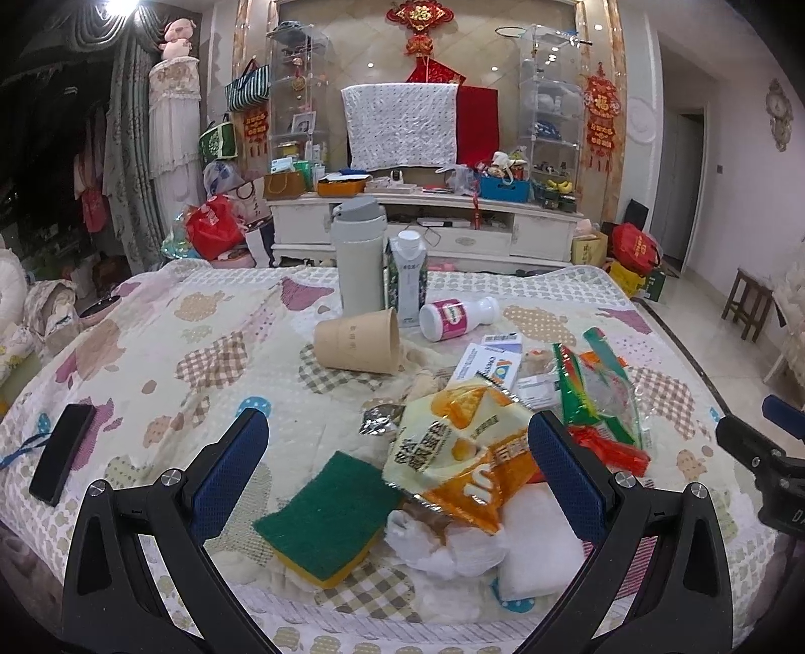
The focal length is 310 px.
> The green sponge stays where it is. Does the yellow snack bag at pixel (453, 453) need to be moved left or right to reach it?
left
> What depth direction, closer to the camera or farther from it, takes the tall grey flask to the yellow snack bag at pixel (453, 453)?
closer
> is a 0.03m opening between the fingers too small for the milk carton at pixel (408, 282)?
yep
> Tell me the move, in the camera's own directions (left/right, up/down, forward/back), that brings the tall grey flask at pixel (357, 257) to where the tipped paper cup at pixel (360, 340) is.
right: 0.013m, down: 0.103m and back: 0.070m
